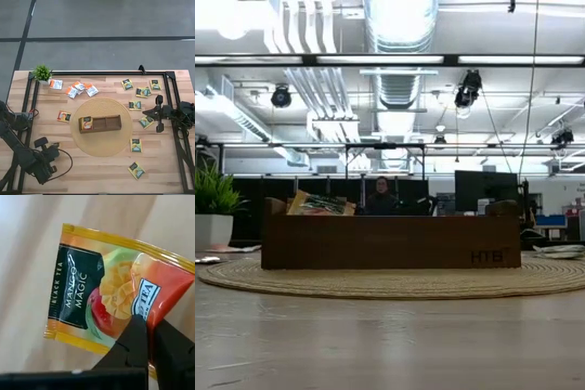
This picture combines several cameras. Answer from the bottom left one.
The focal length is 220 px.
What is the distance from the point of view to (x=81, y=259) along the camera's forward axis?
0.397 feet

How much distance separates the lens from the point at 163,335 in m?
0.081

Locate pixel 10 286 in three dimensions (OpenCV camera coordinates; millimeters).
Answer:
(-64, -5, 178)

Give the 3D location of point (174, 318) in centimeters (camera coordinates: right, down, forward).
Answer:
(5.0, 1.7, 13.8)

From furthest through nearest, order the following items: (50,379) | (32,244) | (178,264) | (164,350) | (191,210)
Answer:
(32,244) > (191,210) > (178,264) > (164,350) > (50,379)

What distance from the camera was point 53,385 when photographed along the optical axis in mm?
38

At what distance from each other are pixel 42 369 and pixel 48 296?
0.053 meters

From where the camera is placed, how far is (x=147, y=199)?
0.474 ft

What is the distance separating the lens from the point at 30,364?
0.564 feet

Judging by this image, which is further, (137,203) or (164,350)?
(137,203)

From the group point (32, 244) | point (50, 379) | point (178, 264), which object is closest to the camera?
point (50, 379)

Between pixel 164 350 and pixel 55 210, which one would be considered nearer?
pixel 164 350

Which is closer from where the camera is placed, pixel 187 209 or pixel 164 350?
pixel 164 350

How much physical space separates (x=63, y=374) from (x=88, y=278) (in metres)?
0.085

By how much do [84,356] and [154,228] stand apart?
0.100 meters

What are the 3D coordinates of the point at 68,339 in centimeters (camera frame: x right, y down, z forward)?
(-1.6, 2.6, 12.8)

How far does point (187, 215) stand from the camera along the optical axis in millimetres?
136

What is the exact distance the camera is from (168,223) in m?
0.140

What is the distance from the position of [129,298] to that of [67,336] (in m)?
0.044

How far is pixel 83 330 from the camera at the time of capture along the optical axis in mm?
123

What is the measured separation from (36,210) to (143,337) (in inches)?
5.32

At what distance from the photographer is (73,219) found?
0.162 metres

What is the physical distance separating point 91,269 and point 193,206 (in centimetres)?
8.0
